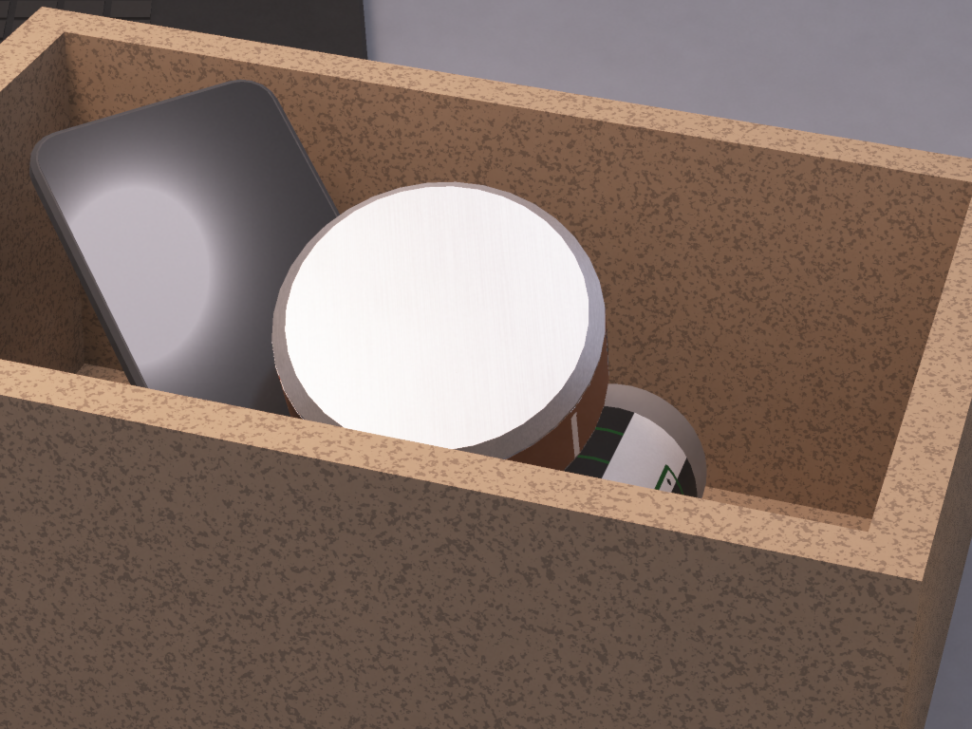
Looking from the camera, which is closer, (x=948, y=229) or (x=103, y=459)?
(x=103, y=459)

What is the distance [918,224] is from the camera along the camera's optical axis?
71.3 cm

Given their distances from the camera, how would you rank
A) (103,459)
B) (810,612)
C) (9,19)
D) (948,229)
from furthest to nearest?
(9,19) → (948,229) → (103,459) → (810,612)

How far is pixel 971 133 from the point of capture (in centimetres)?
99.3

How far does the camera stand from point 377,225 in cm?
66.1

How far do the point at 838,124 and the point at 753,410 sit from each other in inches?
10.41

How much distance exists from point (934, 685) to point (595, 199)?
6.60 inches

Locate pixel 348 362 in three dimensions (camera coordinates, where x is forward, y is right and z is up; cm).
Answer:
(64.2, -3.4, 0.1)

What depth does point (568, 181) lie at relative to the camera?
74.0 cm

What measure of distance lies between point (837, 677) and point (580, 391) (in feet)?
0.356

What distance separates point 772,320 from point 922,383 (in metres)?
0.132

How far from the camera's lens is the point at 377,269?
0.655 metres

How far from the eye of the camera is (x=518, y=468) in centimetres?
57.8

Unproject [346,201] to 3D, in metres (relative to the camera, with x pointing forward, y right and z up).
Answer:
(0.766, -0.042, 0.049)

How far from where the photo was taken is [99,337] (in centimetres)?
82.0

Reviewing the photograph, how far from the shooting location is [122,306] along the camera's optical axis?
26.83 inches

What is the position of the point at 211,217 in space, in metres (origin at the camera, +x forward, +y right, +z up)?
(0.701, -0.075, 0.040)

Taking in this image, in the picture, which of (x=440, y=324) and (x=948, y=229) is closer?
(x=440, y=324)

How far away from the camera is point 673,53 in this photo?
1.045 meters

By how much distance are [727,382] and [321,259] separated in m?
0.155

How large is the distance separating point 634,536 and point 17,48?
0.287m

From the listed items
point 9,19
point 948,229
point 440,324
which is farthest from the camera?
point 9,19

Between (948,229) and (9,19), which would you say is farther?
(9,19)
